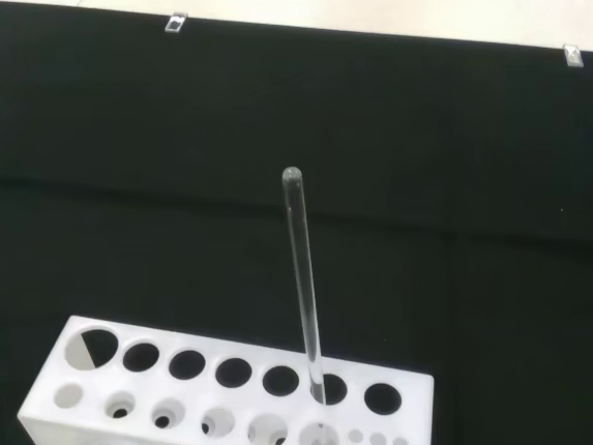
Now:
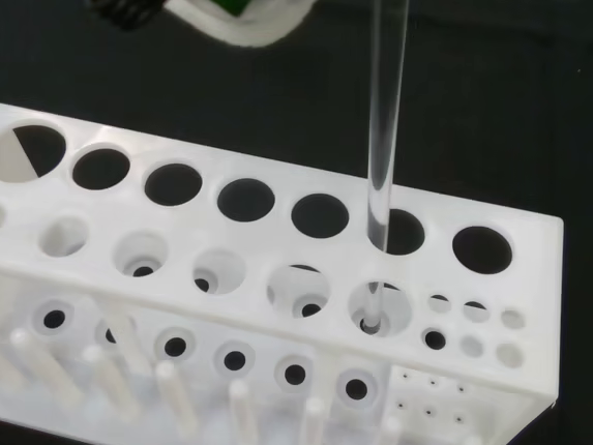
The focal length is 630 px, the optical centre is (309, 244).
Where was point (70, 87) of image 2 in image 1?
[106, 283]
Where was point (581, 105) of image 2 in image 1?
[473, 277]
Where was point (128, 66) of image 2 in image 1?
[148, 264]
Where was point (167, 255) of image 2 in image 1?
[184, 413]
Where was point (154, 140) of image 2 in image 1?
[174, 335]
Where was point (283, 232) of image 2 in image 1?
[257, 393]
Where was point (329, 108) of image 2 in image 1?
[293, 288]
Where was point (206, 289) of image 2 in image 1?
[207, 432]
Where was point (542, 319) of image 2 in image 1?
[419, 443]
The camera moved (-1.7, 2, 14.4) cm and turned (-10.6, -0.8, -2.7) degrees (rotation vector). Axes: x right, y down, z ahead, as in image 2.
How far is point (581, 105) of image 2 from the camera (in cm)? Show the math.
Match in image 1: (473, 277)
Lens distortion: small
With the camera's turn undone = (473, 277) rotated by (10.6, 0.8, 2.7) degrees = (485, 168)
Shift in x = 485 - 581 = -96 px
Pixels from centre = 485 - 309 = 176 px
Depth = (focal length · move right - pixels from centre · move ahead) / shift = (630 · (-1.7) - 176 · 14.4) / (-96) = (-1071 - 2534.4) / (-96) = -3605.4 / (-96) = 37.6 cm
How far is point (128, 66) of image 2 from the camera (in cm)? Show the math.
Match in image 1: (148, 264)
Lens distortion: small
With the camera's turn undone = (148, 264) rotated by (10.6, 0.8, 2.7) degrees = (157, 139)
Shift in y = 139 - 66 = 73 px
Pixels from centre = 139 - 244 = -105 px
Depth = (focal length · move down - pixels from centre · move ahead) / shift = (630 · 2 - (-105) · 14.4) / 73 = (1260 - (-1512)) / 73 = 2772 / 73 = 38.0 cm
